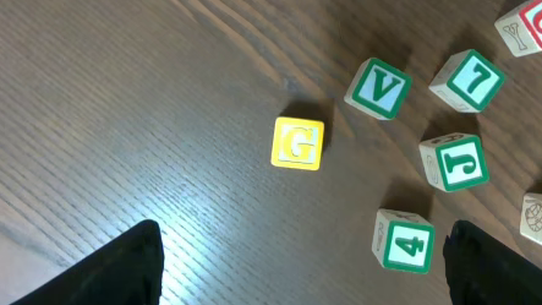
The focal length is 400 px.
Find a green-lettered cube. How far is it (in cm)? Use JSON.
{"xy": [403, 239], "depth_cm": 24.7}
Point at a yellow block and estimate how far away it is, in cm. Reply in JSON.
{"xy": [296, 147], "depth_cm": 24.5}
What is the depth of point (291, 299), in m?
0.273
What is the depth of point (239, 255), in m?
0.272
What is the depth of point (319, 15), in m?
0.279
